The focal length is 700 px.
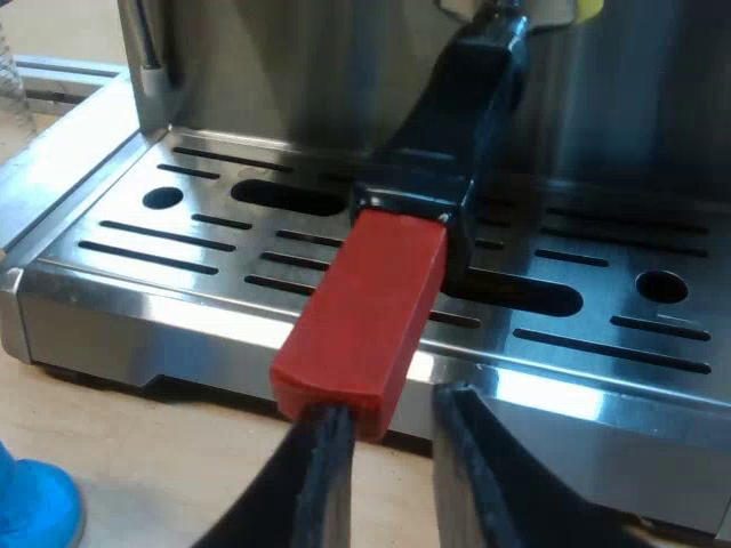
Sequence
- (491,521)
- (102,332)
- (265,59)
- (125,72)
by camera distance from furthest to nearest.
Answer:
(125,72)
(265,59)
(102,332)
(491,521)

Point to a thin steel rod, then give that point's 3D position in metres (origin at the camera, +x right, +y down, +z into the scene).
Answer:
(143, 46), at (-0.112, -0.116, 0.340)

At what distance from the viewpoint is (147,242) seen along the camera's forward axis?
30.2 centimetres

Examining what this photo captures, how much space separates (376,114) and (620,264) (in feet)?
0.433

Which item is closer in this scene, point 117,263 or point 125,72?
point 117,263

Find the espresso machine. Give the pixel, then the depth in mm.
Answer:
(286, 69), 331 mm

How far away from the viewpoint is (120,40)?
0.602m

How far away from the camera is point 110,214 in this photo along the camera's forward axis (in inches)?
12.56

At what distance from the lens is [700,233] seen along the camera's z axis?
0.293 m

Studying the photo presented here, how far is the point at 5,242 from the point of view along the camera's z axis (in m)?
0.316

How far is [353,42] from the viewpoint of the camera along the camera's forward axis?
1.024ft

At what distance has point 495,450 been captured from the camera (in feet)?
0.276

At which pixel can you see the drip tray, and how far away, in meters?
(171, 246), 0.300 meters

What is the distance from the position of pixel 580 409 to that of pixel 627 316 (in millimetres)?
46

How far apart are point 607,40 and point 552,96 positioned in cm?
3.1

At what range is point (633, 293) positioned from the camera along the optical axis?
0.878ft

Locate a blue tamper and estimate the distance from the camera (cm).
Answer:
[34,502], 25.0 cm

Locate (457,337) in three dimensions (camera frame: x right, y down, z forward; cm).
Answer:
(3.0, 1.9, 25.5)

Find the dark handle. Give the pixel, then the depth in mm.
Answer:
[457,148], 157 mm

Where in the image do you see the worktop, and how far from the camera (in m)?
(137, 457), 0.289 m

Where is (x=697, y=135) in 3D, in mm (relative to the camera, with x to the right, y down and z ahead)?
(132, -62, 289)

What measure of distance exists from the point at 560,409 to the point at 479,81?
0.374 ft

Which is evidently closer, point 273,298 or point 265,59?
point 273,298
